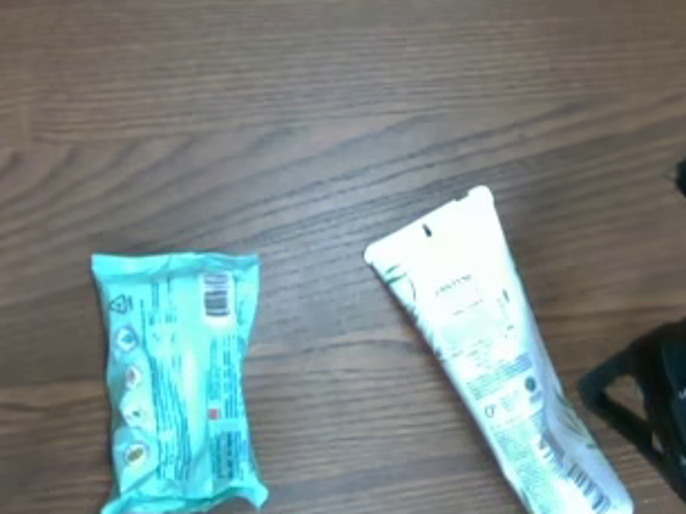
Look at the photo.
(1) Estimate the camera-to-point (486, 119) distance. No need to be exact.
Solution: 0.43 meters
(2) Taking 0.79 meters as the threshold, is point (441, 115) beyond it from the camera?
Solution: no
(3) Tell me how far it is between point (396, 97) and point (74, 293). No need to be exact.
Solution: 0.21 meters
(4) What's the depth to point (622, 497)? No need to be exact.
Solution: 0.38 meters
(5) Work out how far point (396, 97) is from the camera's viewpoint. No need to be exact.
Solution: 0.42 meters
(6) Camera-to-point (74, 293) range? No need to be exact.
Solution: 0.38 meters
